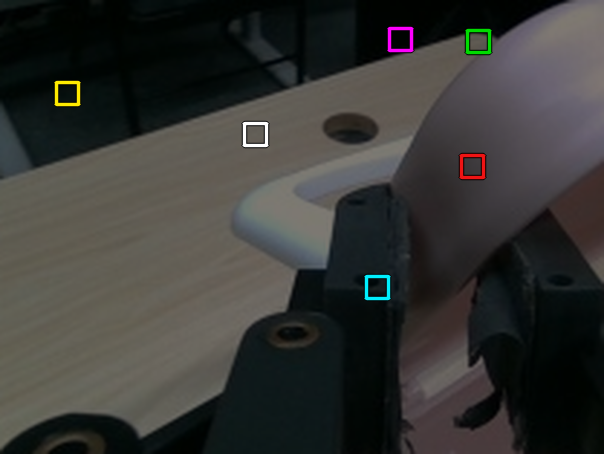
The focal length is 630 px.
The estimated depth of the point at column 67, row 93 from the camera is 175.7 centimetres.
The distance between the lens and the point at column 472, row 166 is 8.8 centimetres.
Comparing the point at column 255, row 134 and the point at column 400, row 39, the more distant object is the point at column 400, row 39.
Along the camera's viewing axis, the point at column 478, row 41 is 68.5 centimetres out.
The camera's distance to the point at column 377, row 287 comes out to 7.5 centimetres.
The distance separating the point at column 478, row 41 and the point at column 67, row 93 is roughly 135.9 centimetres.
